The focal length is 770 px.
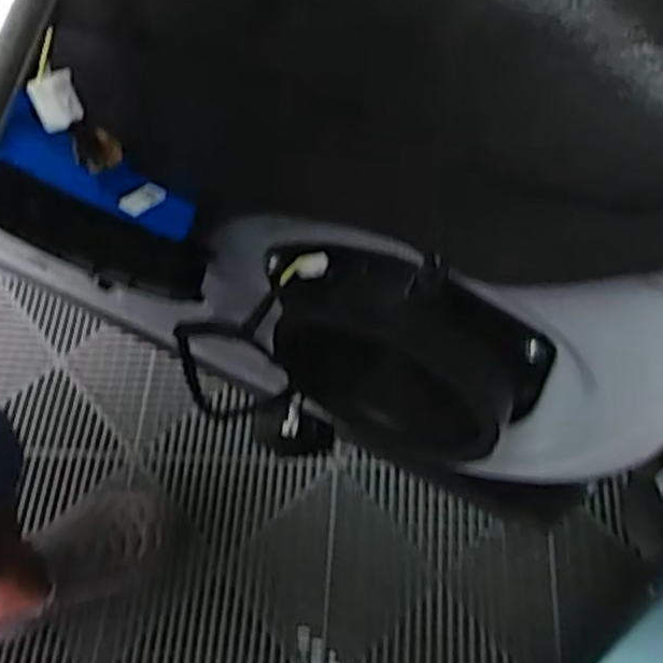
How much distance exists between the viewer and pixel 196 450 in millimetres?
1106

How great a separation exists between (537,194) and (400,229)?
3.58 inches

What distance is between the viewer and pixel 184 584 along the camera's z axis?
1023mm

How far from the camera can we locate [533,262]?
0.297m

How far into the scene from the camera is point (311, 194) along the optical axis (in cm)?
36.5

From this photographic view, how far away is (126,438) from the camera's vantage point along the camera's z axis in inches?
43.91

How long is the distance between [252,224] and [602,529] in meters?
0.794

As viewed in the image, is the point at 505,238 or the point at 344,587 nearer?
the point at 505,238

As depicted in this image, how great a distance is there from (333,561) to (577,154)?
2.878 ft

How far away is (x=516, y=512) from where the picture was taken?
2.362 ft

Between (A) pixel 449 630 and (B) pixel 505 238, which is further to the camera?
(A) pixel 449 630

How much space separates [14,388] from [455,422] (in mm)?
886

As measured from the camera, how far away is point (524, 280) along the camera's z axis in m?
0.310

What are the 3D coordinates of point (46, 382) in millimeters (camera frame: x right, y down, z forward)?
(-419, 75, 1152)

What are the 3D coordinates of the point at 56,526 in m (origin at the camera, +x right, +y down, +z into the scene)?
(-0.345, 0.244, 0.987)

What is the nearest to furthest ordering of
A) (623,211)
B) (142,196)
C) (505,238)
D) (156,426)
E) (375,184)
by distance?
(623,211)
(505,238)
(375,184)
(142,196)
(156,426)

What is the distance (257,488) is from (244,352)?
491 millimetres

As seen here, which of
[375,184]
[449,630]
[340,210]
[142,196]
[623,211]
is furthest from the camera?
[449,630]

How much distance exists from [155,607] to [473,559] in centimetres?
41.4

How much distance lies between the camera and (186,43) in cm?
31.1

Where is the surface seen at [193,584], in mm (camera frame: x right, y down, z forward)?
(-180, 329, 1024)

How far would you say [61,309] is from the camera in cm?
120.5

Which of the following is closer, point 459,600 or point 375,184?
point 375,184
